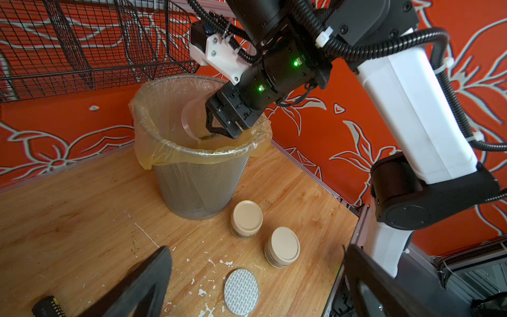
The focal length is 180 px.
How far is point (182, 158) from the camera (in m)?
0.300
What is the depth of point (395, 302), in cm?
6.1
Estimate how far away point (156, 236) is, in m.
0.443
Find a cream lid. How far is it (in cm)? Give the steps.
Pixel: (247, 214)
Edges: (233, 212), (261, 224)
Apparent size = √((261 − 233)² + (224 − 212)²) = 30 px
Actual size ≈ 7.9 cm
Distance from the camera = focal length × actual size / apparent size = 180 × 7.9 / 30 = 47.4 cm
